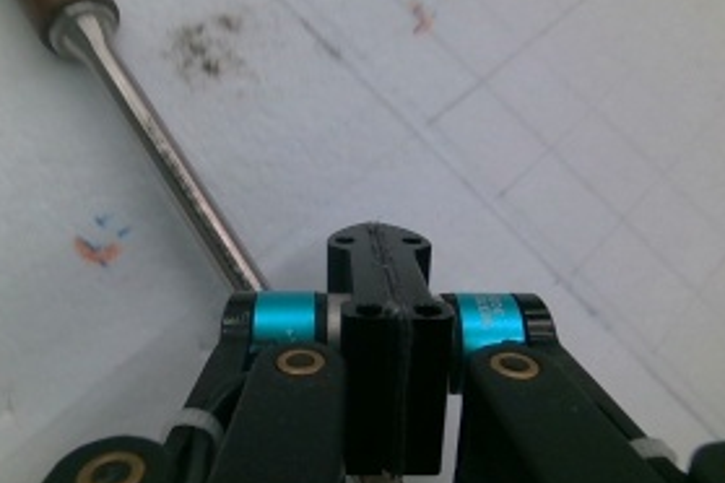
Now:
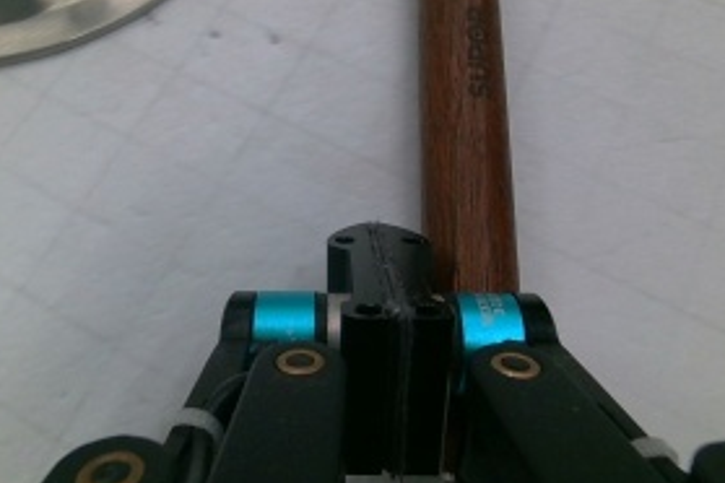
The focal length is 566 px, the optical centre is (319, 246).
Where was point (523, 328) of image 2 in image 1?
on the gripper
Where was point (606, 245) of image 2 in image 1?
out of view
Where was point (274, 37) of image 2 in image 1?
out of view
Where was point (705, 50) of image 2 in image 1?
out of view
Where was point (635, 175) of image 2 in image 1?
out of view
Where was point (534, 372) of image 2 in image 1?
on the gripper
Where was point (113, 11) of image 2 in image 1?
out of view
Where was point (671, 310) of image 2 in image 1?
out of view
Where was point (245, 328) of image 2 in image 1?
on the gripper
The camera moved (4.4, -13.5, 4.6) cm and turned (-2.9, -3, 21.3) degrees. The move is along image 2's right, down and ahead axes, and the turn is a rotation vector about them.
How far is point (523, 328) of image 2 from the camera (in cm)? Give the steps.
Same point in image 1: it moves with the camera, so can't triangulate
Depth: about 7.7 cm
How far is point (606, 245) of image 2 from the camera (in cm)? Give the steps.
Same point in image 1: out of view, so can't triangulate
Depth: about 11.6 cm
